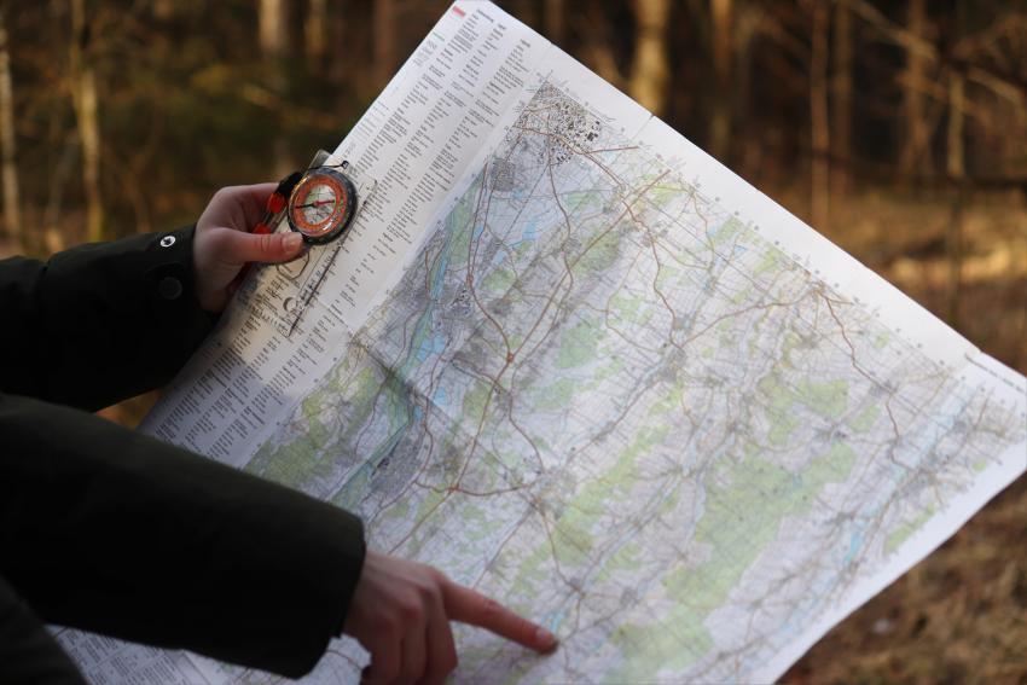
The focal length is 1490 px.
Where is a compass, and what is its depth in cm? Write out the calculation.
Pixel: (321, 204)
Edge pixels: (305, 241), (337, 170)
Size in pixels = sqrt((337 - 305)^2 + (241 - 170)^2) = 78 px
True size: about 5.2 cm
Depth = focal length * true size / size in pixels = 1490 * 5.2 / 78 = 99.3 cm
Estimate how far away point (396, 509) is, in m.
0.924
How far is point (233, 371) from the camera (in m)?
1.004
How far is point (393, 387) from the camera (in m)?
0.960
